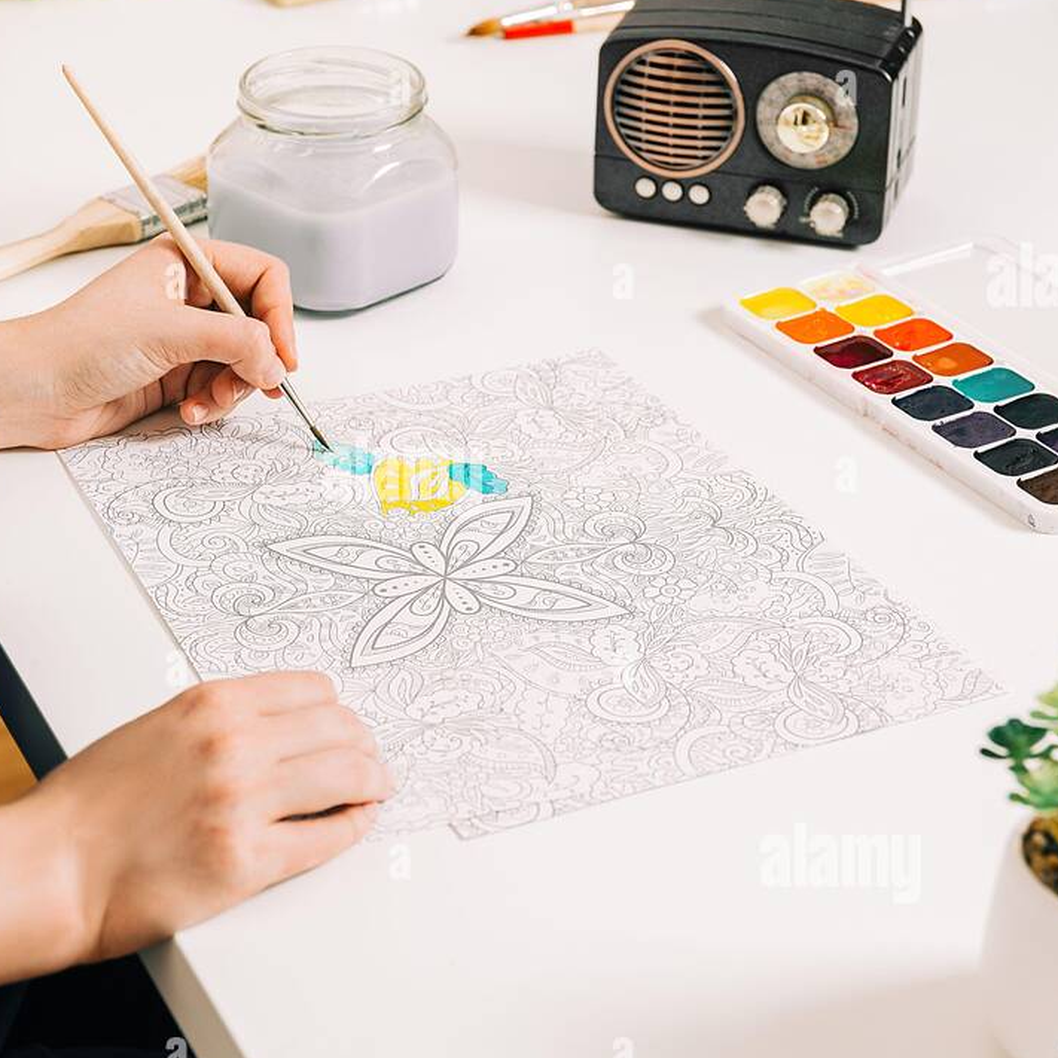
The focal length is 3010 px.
Distance from the watercolor paint set at (x=1028, y=381) to the coloring page at (x=518, y=587)? Tell me briefly.
approx 8.9 inches
From the spot at (x=368, y=182), how far is the spot at (x=853, y=572)? Tell me briefly.
It's about 10.5 inches.
How far is the coloring page at (x=518, y=587) from where the picture was taken? Tell me briefly.
About 40.9 inches.
how far away is the watercolor paint set at (x=1028, y=381) from the camera in this shot
Tell me briefly.
Estimated at 44.4 inches.
Depth ordering question: the spot at (x=307, y=161) in front of the spot at (x=700, y=796) relative to the camera?
no
What's the spatial distance between the spot at (x=307, y=161) and the spot at (x=700, y=796)? Tell me briefly.
Looks like 14.1 inches.
Need depth of the spot at (x=368, y=182) from the camera. Tell me briefly.
It's about 46.6 inches away.
